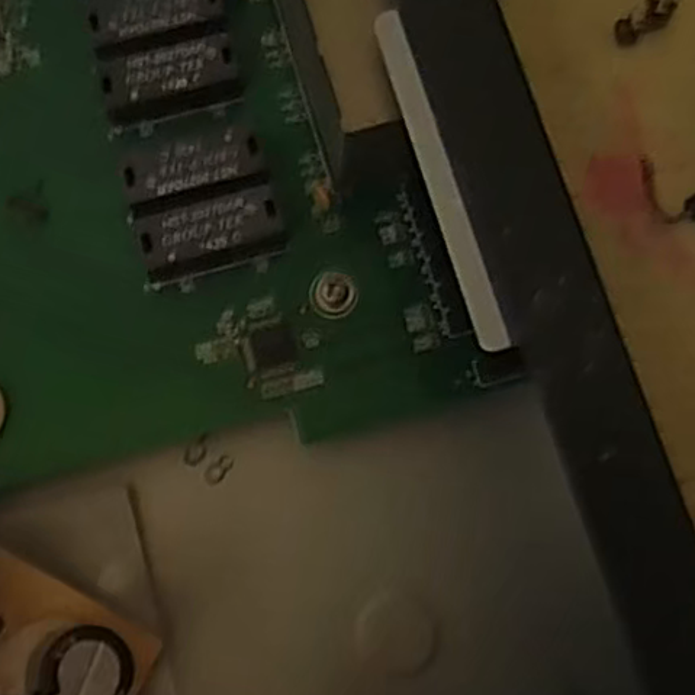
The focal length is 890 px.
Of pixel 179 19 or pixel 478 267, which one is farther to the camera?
pixel 179 19

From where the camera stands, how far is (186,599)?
158 millimetres

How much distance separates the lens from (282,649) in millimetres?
158

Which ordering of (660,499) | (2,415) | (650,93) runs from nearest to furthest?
(660,499), (2,415), (650,93)

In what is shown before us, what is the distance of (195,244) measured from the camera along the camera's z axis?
0.15 metres

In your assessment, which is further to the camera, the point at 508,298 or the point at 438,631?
the point at 438,631

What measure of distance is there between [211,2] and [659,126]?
3.54 inches

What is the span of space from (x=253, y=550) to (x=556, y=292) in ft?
0.24

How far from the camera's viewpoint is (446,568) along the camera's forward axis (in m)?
0.16

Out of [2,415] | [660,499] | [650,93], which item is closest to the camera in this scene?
[660,499]

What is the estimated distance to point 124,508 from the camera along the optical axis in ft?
0.52

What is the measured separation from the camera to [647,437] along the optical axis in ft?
0.40

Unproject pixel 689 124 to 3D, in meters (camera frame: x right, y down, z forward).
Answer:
(0.067, -0.044, 0.177)

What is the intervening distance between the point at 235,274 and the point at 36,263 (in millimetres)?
36

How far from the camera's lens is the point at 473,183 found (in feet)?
0.43

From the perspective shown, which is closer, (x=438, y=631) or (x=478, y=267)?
(x=478, y=267)

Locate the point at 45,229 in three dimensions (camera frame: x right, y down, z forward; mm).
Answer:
(-55, -21, 160)

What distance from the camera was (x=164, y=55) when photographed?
15.9cm

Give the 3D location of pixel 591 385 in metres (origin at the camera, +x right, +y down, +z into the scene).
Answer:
(0.033, 0.005, 0.123)

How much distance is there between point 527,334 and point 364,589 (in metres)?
0.06

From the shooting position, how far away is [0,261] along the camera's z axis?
159 millimetres

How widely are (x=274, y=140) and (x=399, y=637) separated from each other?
0.09 metres

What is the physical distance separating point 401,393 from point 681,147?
0.07m
